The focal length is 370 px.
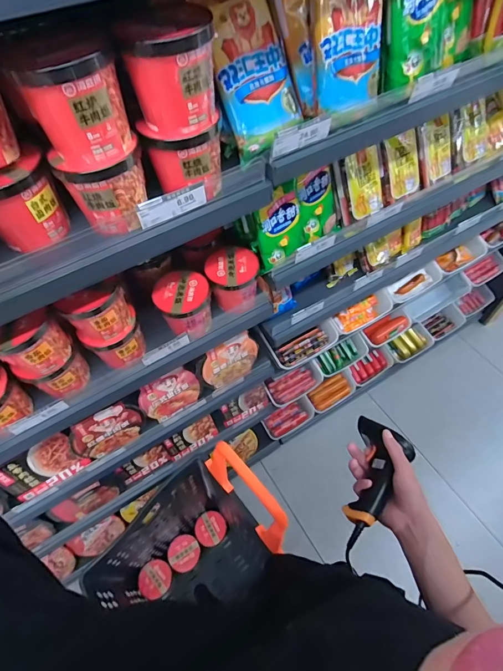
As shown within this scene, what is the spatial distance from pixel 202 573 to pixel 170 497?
0.484 metres

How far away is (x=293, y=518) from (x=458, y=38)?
1622mm

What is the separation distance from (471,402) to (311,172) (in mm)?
1738

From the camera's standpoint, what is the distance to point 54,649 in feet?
0.840

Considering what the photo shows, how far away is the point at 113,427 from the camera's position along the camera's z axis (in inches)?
34.56

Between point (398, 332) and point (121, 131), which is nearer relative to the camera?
point (121, 131)

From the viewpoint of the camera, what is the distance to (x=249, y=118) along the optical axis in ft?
1.740

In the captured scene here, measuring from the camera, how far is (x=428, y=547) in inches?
18.26

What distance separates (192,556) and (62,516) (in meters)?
0.496

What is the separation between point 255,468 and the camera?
163.3cm

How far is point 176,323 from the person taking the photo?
735mm

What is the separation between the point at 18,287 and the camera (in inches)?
20.49

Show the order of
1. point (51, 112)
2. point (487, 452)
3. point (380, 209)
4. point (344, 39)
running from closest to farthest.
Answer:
point (51, 112) → point (344, 39) → point (380, 209) → point (487, 452)

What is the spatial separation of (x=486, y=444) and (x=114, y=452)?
6.055 ft

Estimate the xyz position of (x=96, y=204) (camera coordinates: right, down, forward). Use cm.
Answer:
(-19.8, -16.7, 46.8)

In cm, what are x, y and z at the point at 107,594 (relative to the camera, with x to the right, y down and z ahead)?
(-42.7, 76.4, 108.2)

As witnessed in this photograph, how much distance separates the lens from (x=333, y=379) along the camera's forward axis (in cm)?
163.2

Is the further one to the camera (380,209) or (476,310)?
(476,310)

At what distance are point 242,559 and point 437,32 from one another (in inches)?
64.07

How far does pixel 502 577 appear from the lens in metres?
1.525

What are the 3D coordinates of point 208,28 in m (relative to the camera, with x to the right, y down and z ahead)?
(-0.047, -0.338, 0.403)

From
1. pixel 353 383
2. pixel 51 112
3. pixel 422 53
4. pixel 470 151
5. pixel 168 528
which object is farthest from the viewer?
pixel 353 383

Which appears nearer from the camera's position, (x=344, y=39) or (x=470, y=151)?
(x=344, y=39)
